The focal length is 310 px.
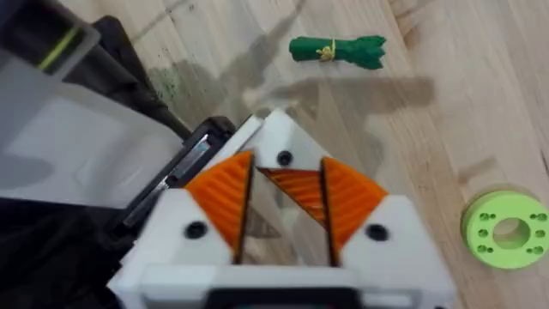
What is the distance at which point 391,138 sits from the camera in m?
0.36

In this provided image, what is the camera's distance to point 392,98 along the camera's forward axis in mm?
352

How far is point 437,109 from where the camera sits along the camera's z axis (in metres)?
0.35

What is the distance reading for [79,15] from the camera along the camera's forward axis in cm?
38.5

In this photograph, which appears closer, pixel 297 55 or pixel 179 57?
pixel 297 55

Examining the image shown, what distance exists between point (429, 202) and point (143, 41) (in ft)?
1.28

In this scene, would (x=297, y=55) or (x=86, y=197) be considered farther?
(x=297, y=55)

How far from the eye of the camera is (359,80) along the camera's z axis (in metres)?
0.35

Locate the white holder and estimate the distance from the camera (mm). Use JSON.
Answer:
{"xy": [281, 141], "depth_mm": 204}

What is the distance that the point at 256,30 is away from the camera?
35.9 centimetres

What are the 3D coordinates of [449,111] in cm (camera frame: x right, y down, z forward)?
(18.9, -4.3, 34.6)

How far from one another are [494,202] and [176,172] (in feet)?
1.10

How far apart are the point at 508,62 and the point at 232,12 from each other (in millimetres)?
302

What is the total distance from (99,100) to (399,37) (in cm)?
30.3

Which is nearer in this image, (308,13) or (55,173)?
(55,173)

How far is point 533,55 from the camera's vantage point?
325 mm

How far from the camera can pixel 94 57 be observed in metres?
0.21

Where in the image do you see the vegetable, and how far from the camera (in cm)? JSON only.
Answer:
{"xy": [336, 49], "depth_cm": 33.1}

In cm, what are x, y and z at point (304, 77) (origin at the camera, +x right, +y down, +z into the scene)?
(3.0, -8.3, 36.2)
